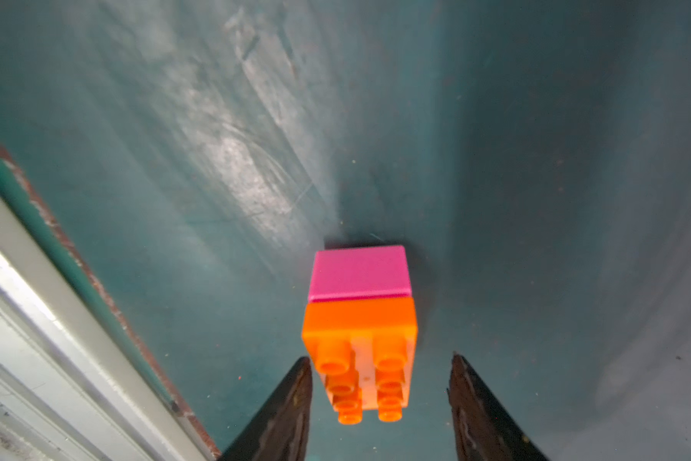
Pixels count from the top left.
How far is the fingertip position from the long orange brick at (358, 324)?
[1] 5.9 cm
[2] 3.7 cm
[2]
